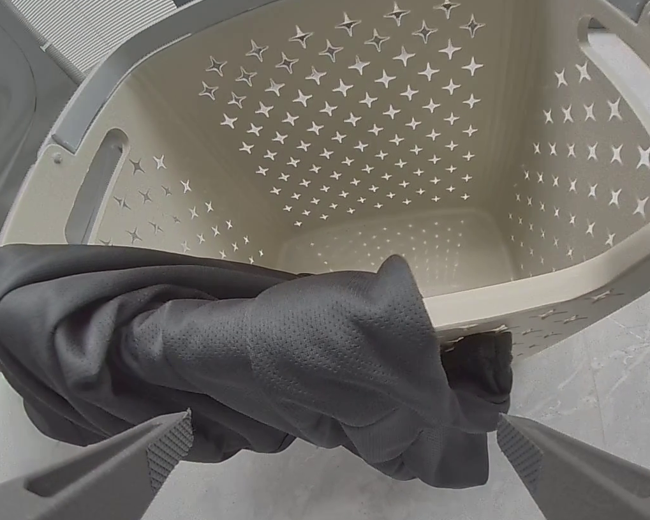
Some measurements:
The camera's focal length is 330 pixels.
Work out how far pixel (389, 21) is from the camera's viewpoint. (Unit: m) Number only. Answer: 0.229
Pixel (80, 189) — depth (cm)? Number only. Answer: 20.8
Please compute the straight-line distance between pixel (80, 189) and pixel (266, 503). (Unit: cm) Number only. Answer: 41.2
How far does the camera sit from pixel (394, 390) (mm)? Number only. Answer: 110
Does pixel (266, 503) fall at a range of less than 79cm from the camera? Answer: Yes.
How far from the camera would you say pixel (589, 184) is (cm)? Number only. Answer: 19.9
